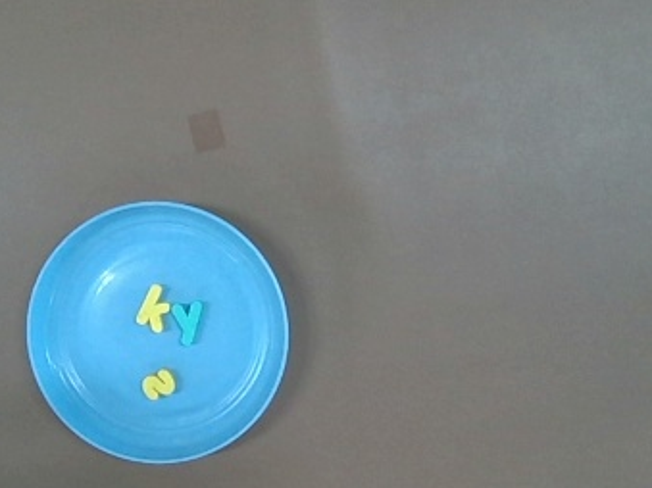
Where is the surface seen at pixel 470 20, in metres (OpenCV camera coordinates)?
(0.108, -0.169, 0.577)

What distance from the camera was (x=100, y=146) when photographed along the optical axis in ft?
1.870

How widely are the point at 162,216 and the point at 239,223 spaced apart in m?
0.059

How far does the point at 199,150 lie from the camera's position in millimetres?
572

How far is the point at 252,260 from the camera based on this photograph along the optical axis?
558 mm

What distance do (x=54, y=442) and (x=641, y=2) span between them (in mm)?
564

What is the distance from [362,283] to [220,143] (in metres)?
0.154

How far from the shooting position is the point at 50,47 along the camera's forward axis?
22.33 inches

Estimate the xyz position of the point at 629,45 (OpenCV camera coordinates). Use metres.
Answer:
(0.227, -0.149, 0.581)

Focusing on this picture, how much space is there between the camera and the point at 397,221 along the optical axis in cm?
57.8

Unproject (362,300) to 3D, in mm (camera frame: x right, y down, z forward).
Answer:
(27, 44, 578)

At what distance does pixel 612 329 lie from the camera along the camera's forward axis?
1.914 ft

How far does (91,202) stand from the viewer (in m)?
0.570

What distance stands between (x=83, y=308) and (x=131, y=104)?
0.162 m

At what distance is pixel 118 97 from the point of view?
0.570m

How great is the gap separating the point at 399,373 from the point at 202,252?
178 millimetres

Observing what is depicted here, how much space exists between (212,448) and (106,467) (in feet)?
0.309

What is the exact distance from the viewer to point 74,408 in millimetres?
556
